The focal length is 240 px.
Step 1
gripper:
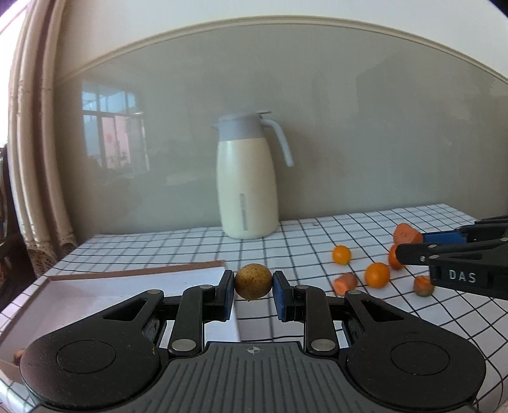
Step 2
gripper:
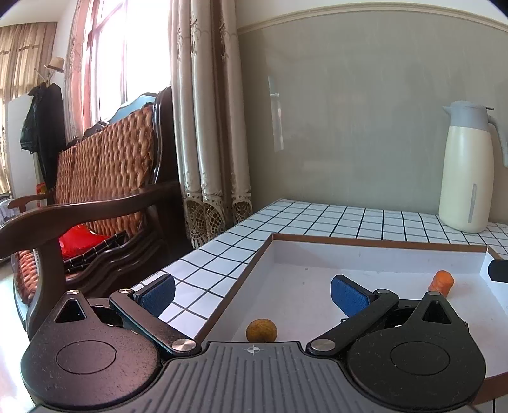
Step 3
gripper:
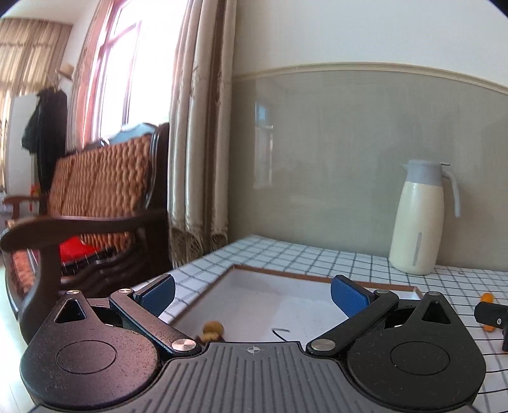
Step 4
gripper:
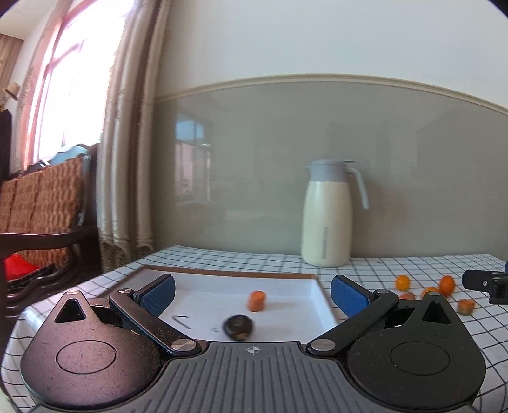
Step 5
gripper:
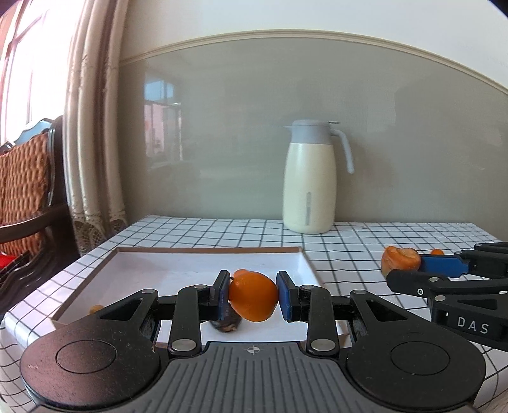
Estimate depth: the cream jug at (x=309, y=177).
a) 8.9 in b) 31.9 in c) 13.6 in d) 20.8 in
d

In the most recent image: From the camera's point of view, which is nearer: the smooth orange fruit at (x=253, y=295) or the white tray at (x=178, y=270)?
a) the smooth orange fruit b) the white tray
a

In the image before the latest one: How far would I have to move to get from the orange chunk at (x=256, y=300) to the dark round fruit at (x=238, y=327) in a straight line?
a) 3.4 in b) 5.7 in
a

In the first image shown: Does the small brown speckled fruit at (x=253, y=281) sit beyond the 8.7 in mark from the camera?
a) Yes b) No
b

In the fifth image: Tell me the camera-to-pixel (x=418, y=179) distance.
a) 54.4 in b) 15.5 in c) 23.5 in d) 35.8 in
c

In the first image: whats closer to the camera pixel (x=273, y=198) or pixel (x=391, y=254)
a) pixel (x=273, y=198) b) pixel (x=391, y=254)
b

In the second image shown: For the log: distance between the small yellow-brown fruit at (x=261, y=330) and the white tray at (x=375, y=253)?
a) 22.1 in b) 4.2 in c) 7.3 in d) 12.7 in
c

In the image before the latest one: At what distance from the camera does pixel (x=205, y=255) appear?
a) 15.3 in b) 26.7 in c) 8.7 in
b

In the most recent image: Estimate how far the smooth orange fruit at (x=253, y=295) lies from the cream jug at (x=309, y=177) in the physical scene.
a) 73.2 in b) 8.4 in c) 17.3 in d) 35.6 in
c

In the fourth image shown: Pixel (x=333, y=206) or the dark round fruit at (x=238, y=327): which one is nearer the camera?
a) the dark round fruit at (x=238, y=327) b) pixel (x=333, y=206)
a

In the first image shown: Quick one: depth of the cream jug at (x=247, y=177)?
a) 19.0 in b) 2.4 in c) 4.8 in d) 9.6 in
a

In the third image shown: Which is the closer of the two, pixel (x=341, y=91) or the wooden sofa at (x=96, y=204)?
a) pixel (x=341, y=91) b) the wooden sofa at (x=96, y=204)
a

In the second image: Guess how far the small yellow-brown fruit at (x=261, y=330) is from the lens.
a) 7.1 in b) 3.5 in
a

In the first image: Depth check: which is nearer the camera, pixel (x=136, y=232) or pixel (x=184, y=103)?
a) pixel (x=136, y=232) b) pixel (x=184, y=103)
b

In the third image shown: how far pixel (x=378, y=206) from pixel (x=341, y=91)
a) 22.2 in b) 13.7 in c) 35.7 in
b

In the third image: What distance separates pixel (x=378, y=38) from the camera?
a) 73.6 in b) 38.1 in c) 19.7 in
c

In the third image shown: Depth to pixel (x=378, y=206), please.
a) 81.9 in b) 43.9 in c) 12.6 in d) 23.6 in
d

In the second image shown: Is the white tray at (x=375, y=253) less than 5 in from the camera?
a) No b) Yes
a

